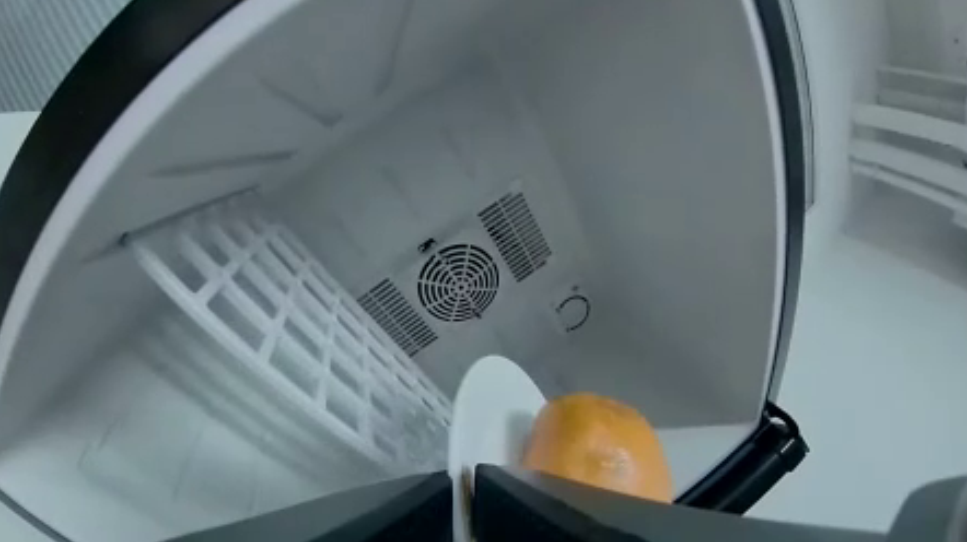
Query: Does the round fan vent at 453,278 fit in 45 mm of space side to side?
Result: no
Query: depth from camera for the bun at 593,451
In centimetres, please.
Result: 12.6 cm
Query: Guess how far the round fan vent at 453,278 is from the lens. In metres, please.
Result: 0.301 m
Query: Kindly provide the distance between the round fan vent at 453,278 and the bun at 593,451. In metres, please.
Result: 0.206 m
